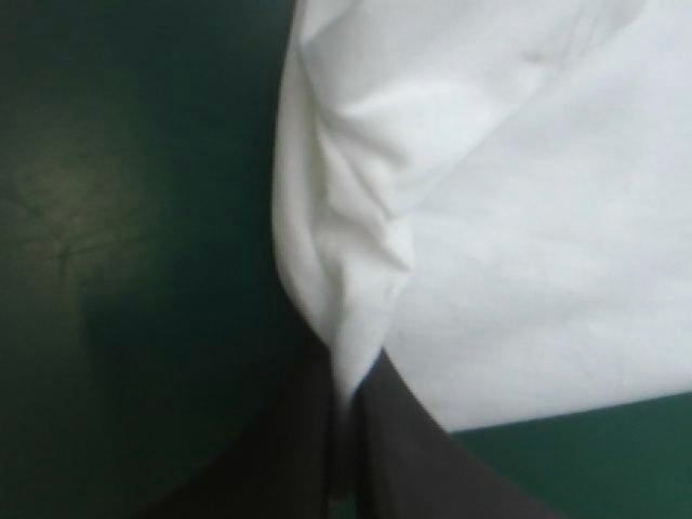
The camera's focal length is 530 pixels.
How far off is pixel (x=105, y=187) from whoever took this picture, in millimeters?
roughly 102 mm
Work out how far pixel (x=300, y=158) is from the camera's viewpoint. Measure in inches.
roughly 4.1 in
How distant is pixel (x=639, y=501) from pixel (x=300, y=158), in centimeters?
roughly 11.4 cm
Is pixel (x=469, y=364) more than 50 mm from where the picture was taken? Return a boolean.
true
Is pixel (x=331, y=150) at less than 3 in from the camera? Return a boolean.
false
